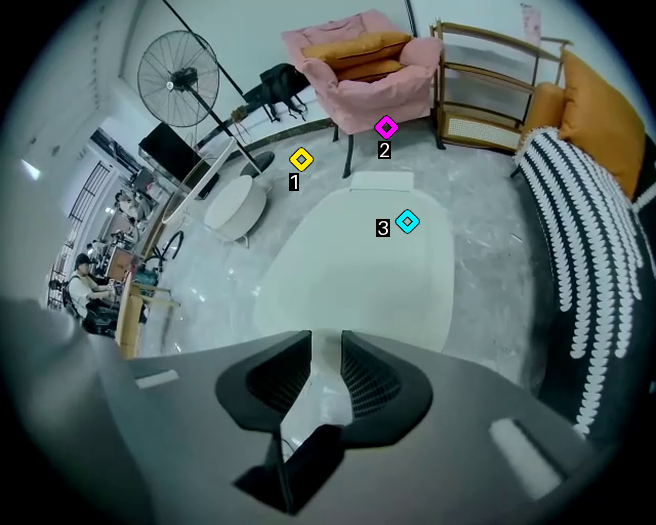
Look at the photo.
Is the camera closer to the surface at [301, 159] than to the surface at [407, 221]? no
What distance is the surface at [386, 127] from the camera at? approximately 924 mm
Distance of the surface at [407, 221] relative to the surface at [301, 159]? approximately 1212 mm
